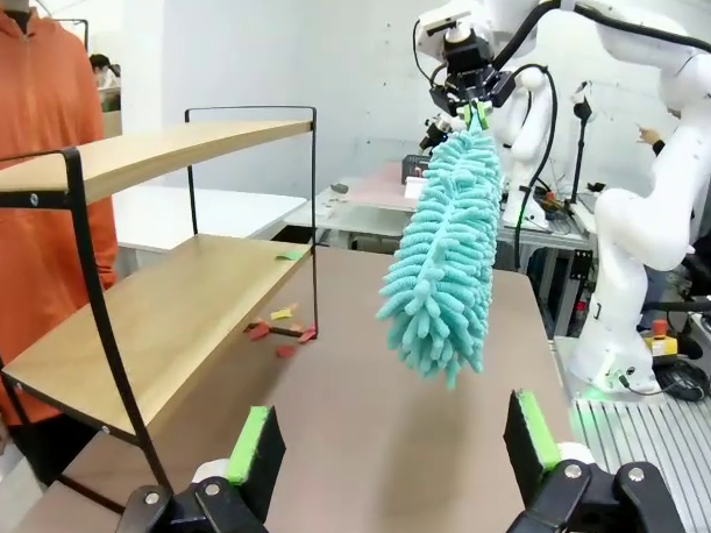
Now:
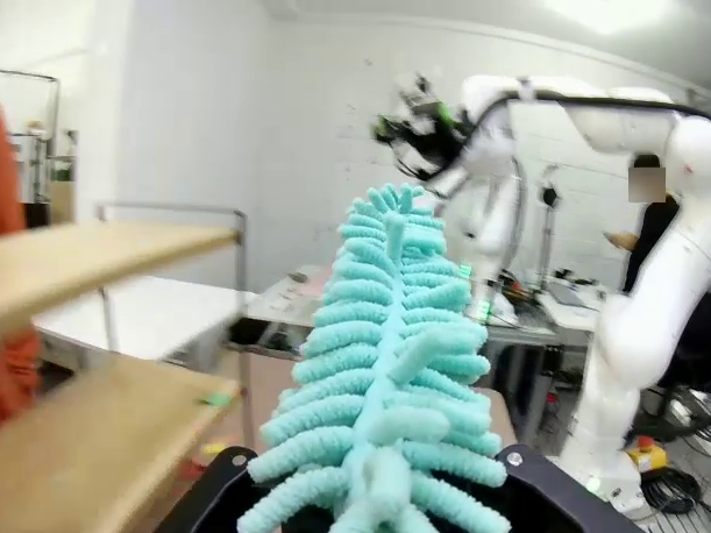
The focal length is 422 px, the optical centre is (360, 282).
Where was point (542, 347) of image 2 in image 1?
[571, 251]
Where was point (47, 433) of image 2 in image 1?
[154, 288]
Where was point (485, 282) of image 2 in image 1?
[519, 188]
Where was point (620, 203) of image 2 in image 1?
[649, 120]
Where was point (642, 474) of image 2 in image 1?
[655, 357]
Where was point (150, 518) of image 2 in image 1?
[232, 368]
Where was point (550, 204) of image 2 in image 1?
[583, 118]
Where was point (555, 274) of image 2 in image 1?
[587, 186]
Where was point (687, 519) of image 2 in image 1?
[695, 406]
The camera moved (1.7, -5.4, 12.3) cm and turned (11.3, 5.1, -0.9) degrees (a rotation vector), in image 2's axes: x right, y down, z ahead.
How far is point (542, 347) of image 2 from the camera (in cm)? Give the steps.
In image 1: (571, 251)
Lens distortion: too large to triangulate
Depth by eye ≈ 171.0 cm
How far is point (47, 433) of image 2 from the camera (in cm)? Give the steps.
In image 1: (154, 288)
Lens distortion: too large to triangulate
Depth by eye ≈ 31.1 cm
